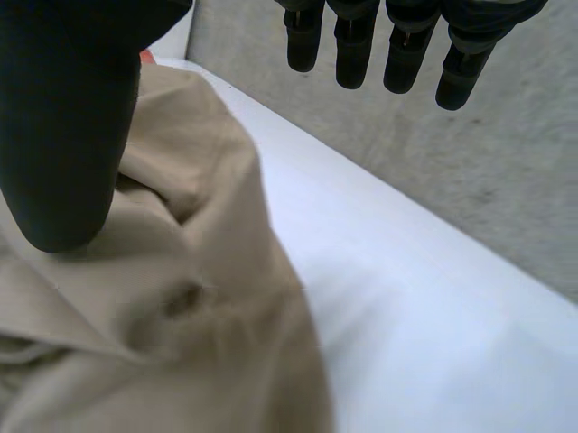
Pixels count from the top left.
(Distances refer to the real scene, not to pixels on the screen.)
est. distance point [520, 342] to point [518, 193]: 25.0 centimetres
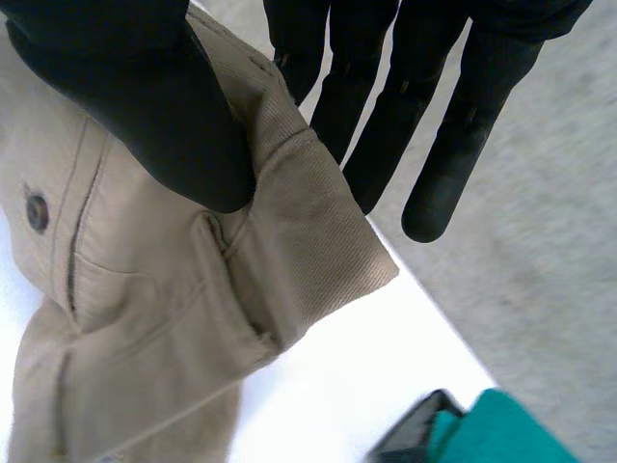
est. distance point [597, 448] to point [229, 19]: 110.5 centimetres
